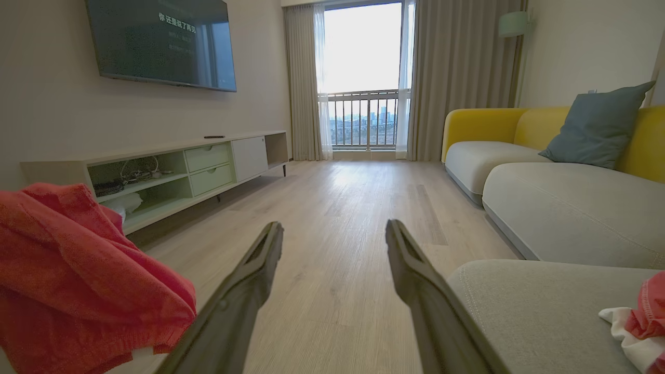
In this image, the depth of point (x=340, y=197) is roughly 2.07 m.
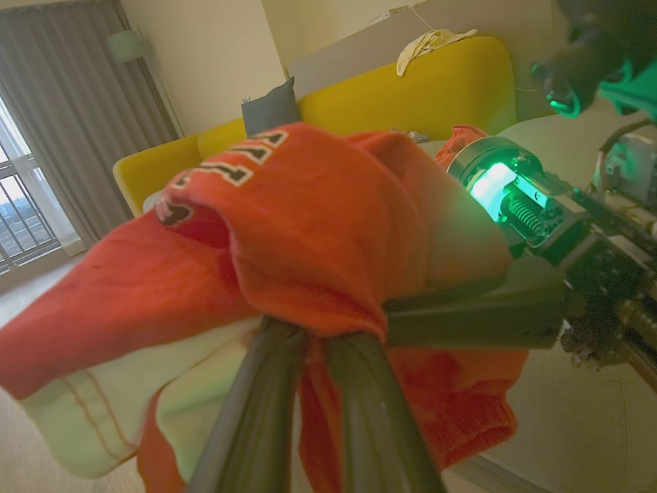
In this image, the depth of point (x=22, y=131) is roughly 2.84 m.
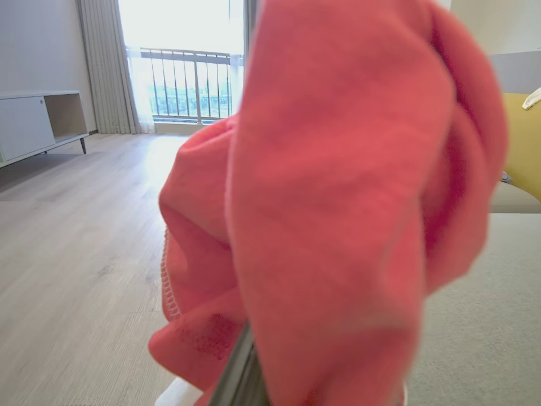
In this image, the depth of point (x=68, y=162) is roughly 2.26 m.
